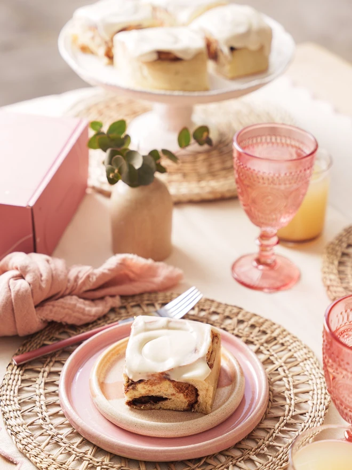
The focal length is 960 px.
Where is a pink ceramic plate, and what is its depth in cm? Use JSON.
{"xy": [149, 445], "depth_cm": 84.6}
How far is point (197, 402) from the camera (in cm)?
86.3
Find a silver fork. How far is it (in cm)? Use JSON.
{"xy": [164, 311], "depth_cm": 97.9}
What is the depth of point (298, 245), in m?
1.120
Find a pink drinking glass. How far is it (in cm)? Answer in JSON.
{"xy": [270, 196], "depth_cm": 101.0}
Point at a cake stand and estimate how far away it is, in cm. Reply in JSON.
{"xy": [174, 101], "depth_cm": 117.1}
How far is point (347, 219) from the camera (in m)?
1.161
